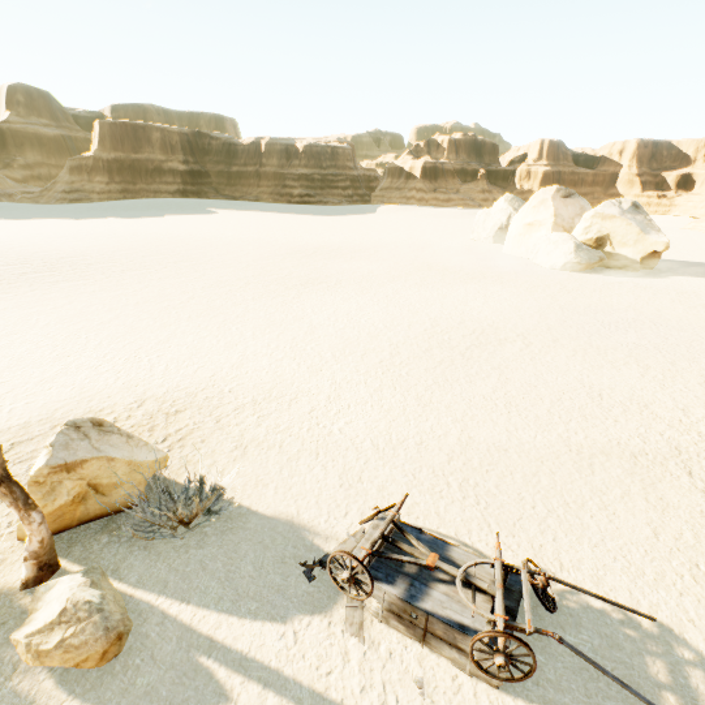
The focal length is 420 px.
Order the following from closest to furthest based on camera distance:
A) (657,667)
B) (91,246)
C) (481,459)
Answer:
(657,667) → (481,459) → (91,246)

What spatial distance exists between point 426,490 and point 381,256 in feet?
87.3

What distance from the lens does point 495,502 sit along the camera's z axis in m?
7.92

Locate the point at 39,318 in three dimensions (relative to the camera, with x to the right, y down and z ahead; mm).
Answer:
(-12721, -1443, 17306)

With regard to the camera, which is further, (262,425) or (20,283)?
(20,283)

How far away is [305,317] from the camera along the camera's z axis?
59.0 feet

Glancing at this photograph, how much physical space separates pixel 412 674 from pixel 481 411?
6681mm

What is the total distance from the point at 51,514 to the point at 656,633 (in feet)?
29.2

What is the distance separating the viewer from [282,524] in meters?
7.41

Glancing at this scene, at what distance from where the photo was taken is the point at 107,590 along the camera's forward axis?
19.3 ft

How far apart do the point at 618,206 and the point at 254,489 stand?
105ft

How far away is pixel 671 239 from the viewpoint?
153ft

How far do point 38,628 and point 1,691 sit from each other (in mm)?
678

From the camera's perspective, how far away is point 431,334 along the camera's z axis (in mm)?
16247

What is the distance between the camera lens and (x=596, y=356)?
47.3ft

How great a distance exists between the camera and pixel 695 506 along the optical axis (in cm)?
784

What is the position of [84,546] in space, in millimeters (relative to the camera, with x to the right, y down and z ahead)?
(-4268, 3066, 6985)

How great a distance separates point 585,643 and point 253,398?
8569 millimetres

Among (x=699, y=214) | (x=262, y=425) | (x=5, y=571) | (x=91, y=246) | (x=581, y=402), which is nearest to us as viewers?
(x=5, y=571)

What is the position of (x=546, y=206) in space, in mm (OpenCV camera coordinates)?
(15471, -11671, 32055)

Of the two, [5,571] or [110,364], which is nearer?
[5,571]

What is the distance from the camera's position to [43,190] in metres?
75.9

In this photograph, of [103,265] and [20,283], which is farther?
[103,265]
